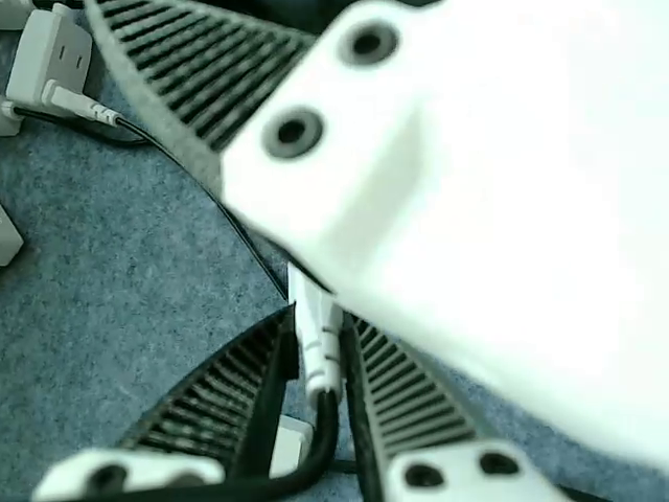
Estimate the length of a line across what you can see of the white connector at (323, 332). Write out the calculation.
Actual size ≈ 1.2 cm
Edges: (297, 337), (340, 329)
Size in pixels = √((340 - 297)² + (337 - 329)²) = 44 px
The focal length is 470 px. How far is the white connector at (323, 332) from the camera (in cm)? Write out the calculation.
Distance = focal length · actual size / size in pixels = 470 · 1.2 / 44 = 12.8 cm
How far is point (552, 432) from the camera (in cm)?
18.6
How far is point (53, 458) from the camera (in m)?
0.249
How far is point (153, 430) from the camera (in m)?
0.085
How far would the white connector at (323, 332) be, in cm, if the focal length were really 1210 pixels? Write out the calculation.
Distance = focal length · actual size / size in pixels = 1210 · 1.2 / 44 = 33.0 cm
